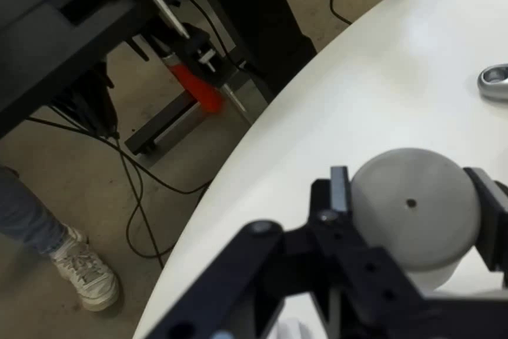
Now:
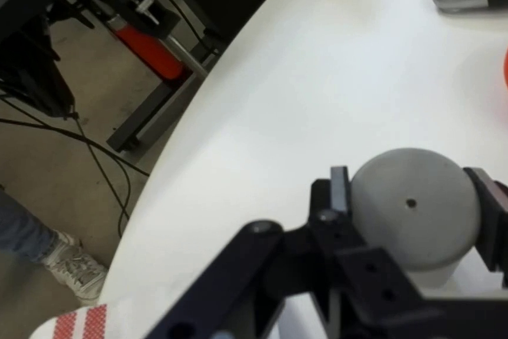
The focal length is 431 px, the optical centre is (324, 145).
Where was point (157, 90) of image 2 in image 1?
[179, 98]
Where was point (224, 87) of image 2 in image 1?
[269, 138]
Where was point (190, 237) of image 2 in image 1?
hidden
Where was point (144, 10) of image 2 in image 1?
[206, 61]
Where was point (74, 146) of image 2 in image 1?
[93, 143]
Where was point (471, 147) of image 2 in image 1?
hidden
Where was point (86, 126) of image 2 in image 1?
hidden
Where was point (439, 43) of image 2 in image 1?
[480, 128]
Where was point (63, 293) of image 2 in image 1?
[64, 288]
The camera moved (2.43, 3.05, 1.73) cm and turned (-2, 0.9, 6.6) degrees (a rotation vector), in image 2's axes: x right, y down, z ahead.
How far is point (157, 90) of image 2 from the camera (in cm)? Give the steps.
Same point in image 1: (179, 98)
Lens distortion: small
With the camera's turn undone = (179, 98) rotated by (2, -0.9, -6.6) degrees = (166, 100)
Shift in y = 100 - 90 = 10 px
Pixels from centre = 100 - 145 = -45 px
Depth = (focal length * move down - pixels from centre * move ahead) / shift = (431 * 3.05 - (-45) * 1.73) / 10 = (1314.55 - (-77.85)) / 10 = 1392.4 / 10 = 139.2 cm
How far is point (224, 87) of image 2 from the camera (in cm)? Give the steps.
Same point in image 1: (269, 138)
Lens distortion: small
With the camera's turn undone = (269, 138) rotated by (2, -0.9, -6.6) degrees = (261, 130)
Shift in y = 130 - 87 = 43 px
Pixels from centre = 130 - 145 = -15 px
Depth = (focal length * move down - pixels from centre * move ahead) / shift = (431 * 3.05 - (-15) * 1.73) / 43 = (1314.55 - (-25.95)) / 43 = 1340.5 / 43 = 31.2 cm
